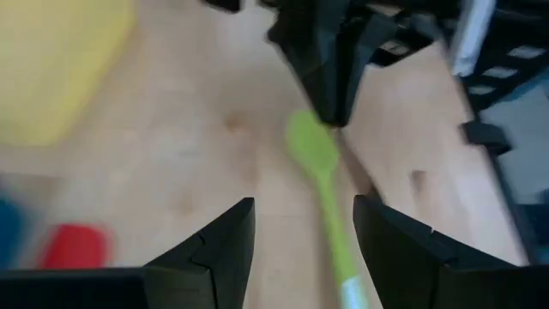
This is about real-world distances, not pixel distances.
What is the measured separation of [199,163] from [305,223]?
9.6 cm

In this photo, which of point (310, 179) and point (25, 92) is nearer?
point (25, 92)

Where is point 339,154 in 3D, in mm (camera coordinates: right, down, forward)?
(56, -2, 248)

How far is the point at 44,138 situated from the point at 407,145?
1.001 feet

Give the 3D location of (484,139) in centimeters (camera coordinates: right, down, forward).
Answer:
(21.2, -1.8, 28.1)

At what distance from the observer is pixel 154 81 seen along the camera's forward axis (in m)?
0.249

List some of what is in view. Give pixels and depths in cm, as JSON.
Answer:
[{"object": "green spatula", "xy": [326, 185], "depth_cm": 21.9}]

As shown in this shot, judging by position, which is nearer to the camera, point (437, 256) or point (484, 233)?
point (437, 256)

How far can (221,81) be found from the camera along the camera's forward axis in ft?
0.859

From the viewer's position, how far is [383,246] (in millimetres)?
81

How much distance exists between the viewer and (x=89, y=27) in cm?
20.5

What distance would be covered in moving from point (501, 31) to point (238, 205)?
502 millimetres

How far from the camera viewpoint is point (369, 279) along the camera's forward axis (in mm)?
203

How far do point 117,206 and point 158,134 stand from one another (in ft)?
0.209

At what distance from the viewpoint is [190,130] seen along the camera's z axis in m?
0.232

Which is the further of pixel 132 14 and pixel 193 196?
pixel 132 14

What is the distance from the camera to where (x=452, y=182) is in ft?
0.844

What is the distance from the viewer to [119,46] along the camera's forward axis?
0.259 meters
